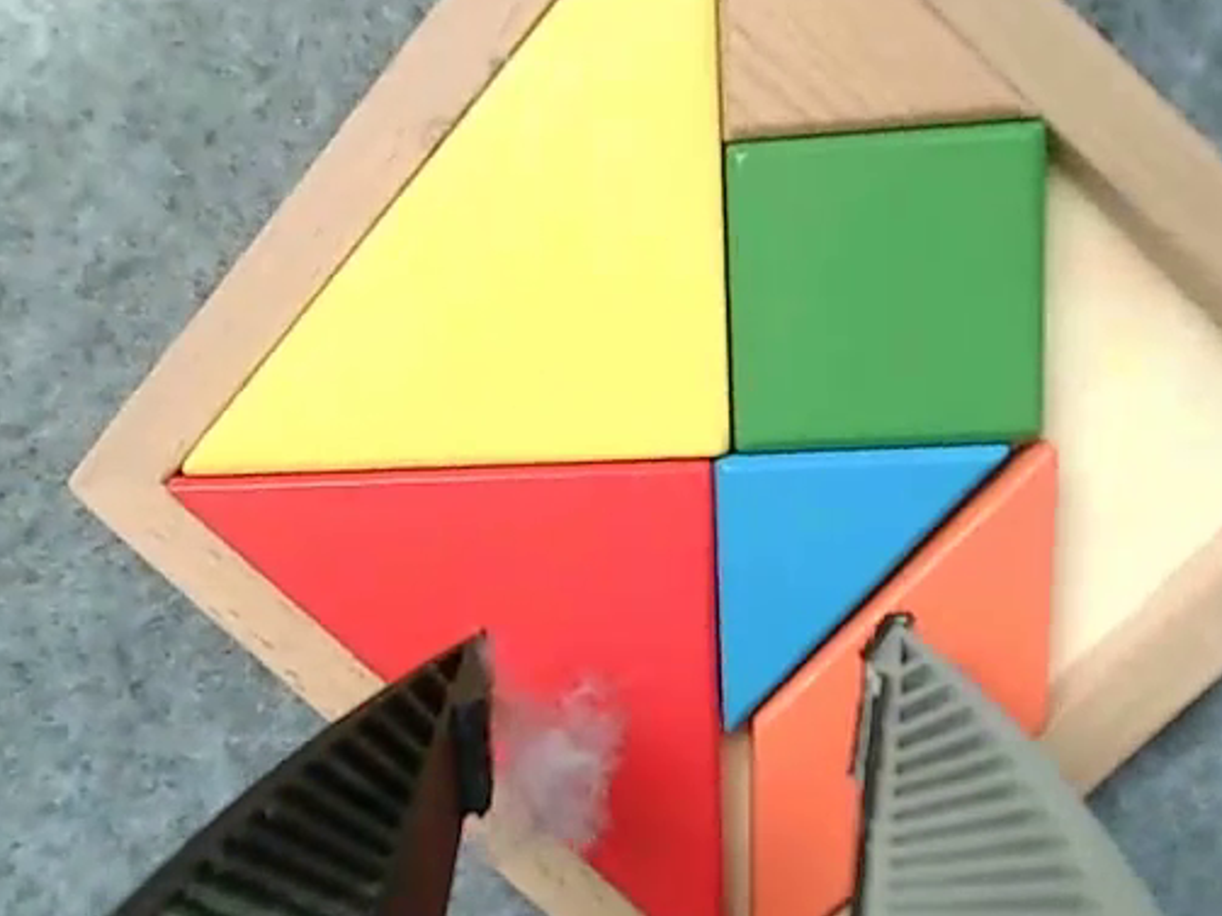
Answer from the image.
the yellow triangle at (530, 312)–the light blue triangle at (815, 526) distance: 0.042 m
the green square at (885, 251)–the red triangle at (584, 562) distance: 0.050 m
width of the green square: 0.035 m
